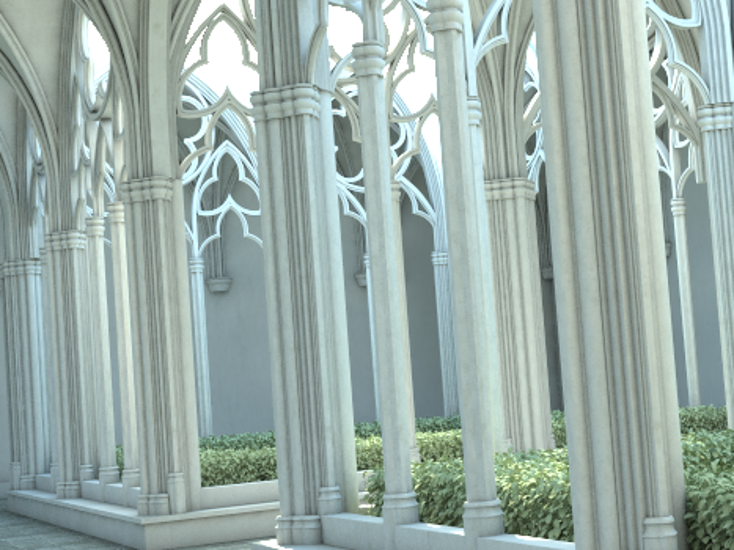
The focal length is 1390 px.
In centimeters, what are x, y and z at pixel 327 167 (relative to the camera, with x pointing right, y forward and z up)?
(-32, 1168, 90)

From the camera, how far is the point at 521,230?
17461 millimetres

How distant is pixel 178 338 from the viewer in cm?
1575

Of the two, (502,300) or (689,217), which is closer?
(502,300)

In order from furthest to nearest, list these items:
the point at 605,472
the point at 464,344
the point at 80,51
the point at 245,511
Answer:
the point at 80,51, the point at 245,511, the point at 464,344, the point at 605,472

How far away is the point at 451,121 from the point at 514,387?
29.2 feet

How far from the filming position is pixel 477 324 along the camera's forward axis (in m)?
8.81

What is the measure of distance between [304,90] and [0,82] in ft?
41.3

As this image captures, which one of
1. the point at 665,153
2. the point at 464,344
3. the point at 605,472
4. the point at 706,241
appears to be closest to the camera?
the point at 605,472

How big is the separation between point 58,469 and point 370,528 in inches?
414

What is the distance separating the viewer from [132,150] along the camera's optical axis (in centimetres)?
1592

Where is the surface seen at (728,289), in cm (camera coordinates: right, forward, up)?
(350, 1326, -14)

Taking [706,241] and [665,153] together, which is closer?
[665,153]

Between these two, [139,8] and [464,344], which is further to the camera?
[139,8]

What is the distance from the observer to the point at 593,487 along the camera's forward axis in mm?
7148

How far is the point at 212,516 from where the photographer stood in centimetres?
1543

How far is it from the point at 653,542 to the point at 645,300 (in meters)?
1.23

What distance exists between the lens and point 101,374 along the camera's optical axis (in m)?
18.5

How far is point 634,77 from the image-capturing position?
7.25 m

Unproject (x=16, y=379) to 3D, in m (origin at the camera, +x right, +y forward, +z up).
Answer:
(-5.62, 23.03, -1.69)

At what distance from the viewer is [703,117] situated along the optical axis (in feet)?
44.0

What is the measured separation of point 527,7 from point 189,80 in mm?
9151

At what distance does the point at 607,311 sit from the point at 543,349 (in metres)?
10.6
